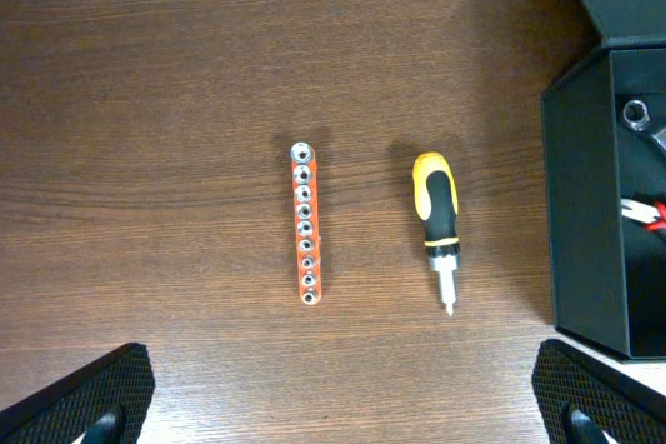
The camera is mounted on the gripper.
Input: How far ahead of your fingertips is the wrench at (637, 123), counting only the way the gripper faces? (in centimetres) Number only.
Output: 23.0
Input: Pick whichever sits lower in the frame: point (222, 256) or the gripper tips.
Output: The gripper tips.
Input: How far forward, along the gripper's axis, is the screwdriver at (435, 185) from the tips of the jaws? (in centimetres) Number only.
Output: 19.4
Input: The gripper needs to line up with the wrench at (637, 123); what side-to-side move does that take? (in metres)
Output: right 0.218
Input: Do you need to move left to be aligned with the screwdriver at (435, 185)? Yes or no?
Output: No.
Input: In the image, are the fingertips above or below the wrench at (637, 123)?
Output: Below.
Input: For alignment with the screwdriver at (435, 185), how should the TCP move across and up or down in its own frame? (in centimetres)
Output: right 6.3, down 3.1
